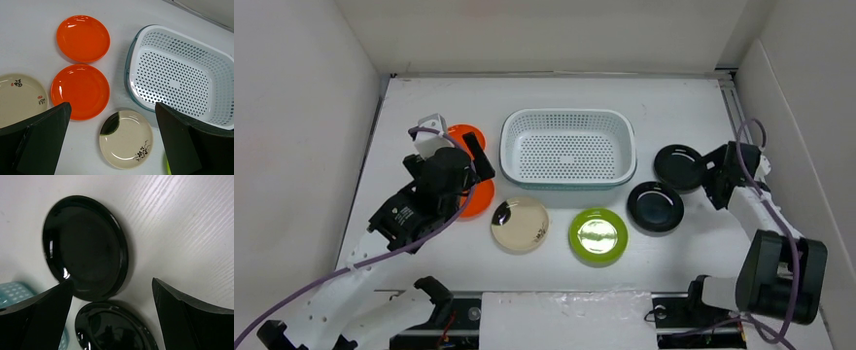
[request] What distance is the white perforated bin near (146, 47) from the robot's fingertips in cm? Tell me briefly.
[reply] My estimate: 36.6 cm.
